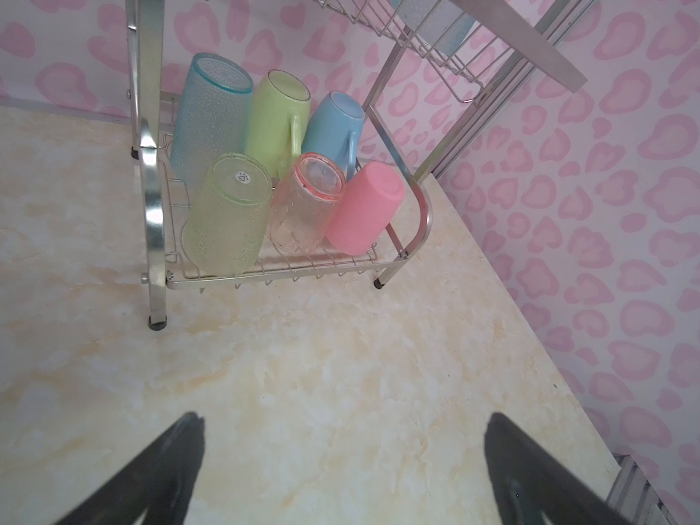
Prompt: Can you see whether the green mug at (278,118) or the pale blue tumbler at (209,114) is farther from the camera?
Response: the green mug

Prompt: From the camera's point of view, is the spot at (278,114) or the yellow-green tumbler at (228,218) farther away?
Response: the spot at (278,114)

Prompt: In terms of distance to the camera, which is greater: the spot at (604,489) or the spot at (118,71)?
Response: the spot at (604,489)

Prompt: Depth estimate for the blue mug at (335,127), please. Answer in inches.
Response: 15.7 inches

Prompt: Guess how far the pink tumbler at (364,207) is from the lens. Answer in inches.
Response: 13.9 inches

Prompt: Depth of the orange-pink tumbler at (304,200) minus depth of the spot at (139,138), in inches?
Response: 4.0 inches

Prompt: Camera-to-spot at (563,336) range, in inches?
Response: 26.6 inches

